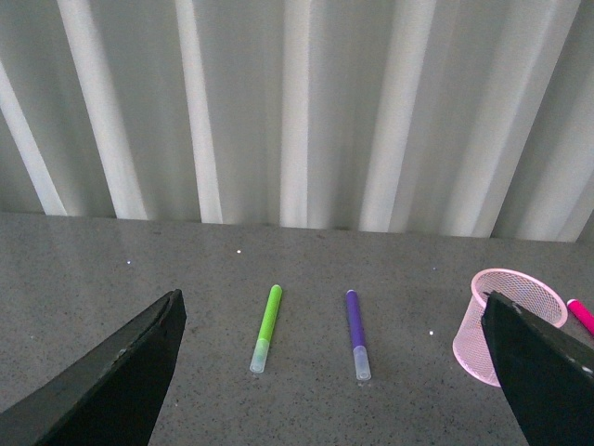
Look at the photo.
Sideways and up-down adjustment to point the claw at the purple pen? Measure in cm. Number only. Use signs: + is right and down. Answer: [+6, +26]
Determine if the end effector, advanced 50 centimetres along its pointing direction, would still be short of the purple pen. Return a boolean. Answer: false
